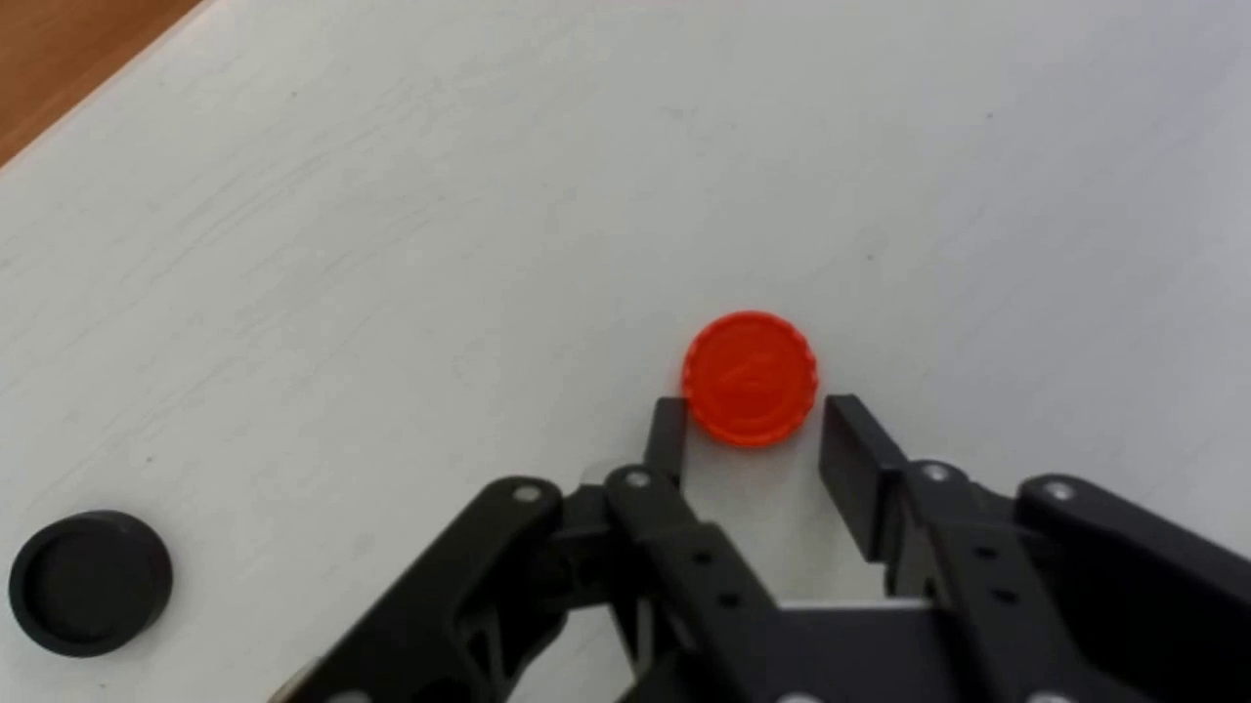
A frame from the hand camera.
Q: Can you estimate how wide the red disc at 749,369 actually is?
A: Around 0.031m
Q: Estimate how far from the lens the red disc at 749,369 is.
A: Around 0.166m
